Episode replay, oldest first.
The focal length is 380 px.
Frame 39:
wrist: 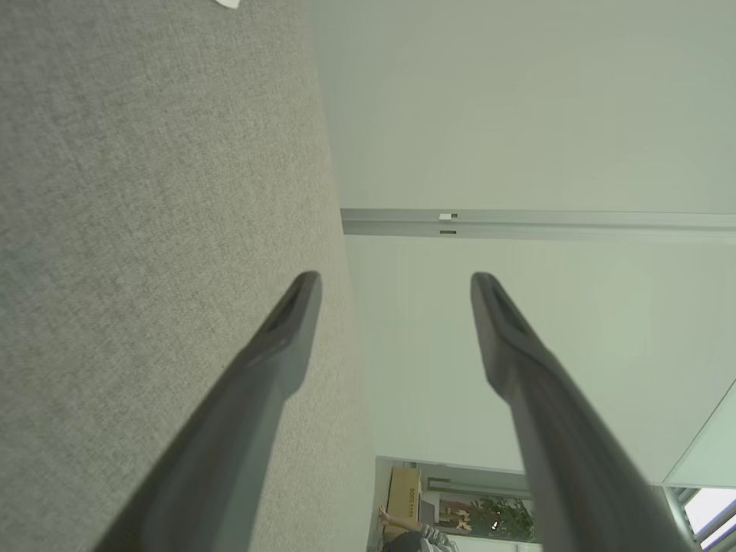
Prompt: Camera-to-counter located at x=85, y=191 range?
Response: 119 mm

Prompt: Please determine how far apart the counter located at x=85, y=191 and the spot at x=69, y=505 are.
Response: 102 mm

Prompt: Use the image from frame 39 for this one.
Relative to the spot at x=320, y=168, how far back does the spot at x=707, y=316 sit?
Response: 327 mm

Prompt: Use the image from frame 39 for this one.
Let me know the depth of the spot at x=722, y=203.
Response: 566 mm

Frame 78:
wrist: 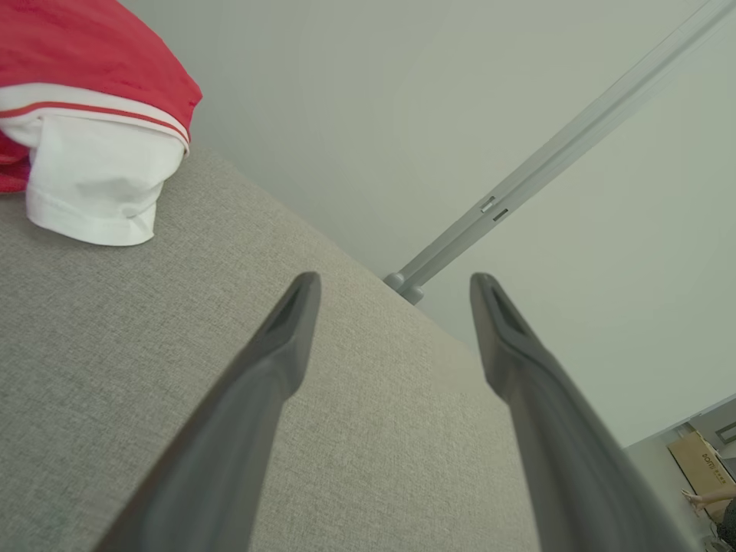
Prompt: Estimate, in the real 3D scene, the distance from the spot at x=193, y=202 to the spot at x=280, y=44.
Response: 384 mm

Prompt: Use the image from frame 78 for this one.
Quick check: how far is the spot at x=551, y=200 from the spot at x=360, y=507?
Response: 640 mm

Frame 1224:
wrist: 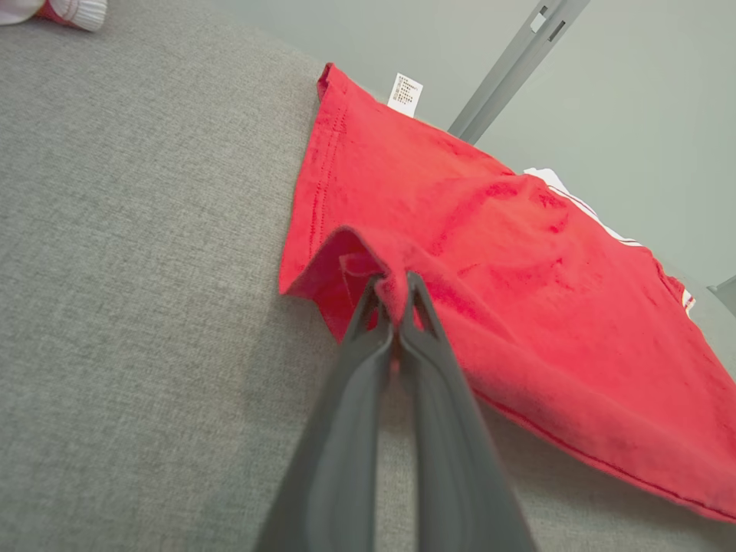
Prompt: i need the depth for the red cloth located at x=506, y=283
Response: 218 mm

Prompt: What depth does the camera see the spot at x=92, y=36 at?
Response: 199 mm

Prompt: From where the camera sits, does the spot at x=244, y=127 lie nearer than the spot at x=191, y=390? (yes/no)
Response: No

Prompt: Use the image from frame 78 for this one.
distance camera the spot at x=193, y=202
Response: 308 mm

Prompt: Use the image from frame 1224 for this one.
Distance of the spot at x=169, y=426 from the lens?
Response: 118 mm

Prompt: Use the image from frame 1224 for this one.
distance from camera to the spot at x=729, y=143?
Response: 689 mm

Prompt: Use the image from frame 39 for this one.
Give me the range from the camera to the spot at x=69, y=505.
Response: 122 mm

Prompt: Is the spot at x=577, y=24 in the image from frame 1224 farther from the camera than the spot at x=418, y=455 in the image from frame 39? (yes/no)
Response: No

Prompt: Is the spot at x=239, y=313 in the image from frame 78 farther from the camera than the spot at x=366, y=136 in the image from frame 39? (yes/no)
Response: No

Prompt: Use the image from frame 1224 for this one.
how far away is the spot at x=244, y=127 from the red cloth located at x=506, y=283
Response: 174 mm

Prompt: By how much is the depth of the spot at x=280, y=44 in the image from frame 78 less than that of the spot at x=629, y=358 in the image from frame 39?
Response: 204 mm

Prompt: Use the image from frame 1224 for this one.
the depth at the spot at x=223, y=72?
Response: 235 mm

